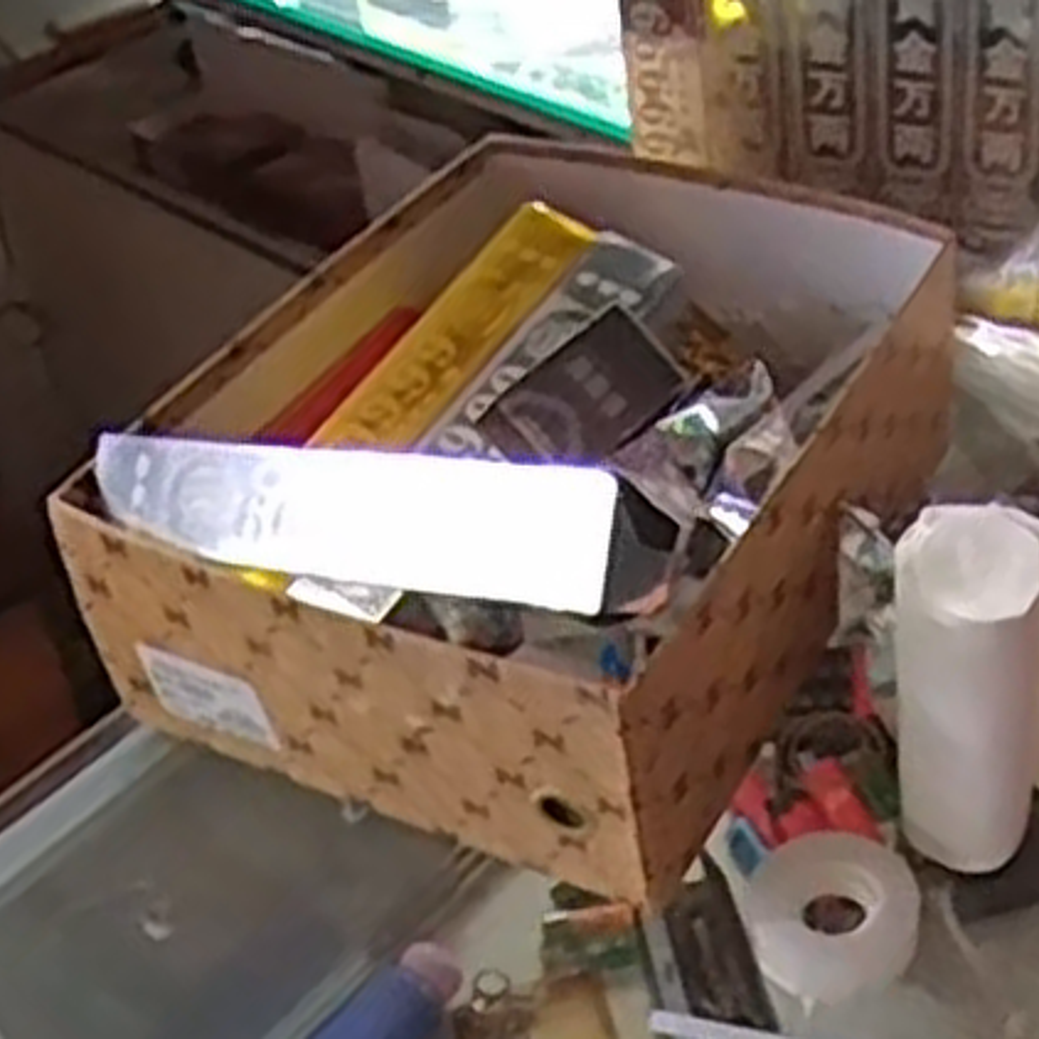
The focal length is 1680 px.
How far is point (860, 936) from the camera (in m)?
0.57
